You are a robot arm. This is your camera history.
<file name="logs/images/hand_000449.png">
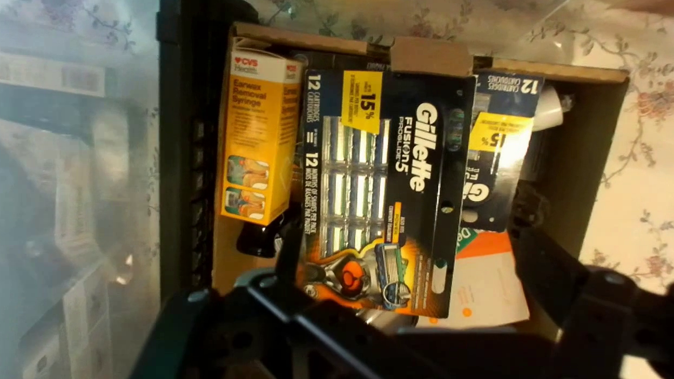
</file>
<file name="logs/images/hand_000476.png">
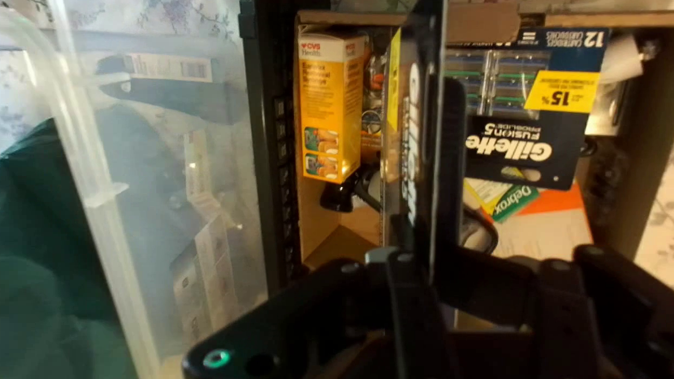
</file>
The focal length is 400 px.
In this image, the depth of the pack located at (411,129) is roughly 15.2 cm.
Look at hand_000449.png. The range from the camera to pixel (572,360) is 7.5 cm.
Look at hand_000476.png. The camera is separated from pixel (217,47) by 42.6 cm.
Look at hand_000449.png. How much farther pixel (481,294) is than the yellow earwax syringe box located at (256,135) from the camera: 7.0 cm.
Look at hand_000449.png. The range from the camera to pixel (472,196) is 33.4 cm.
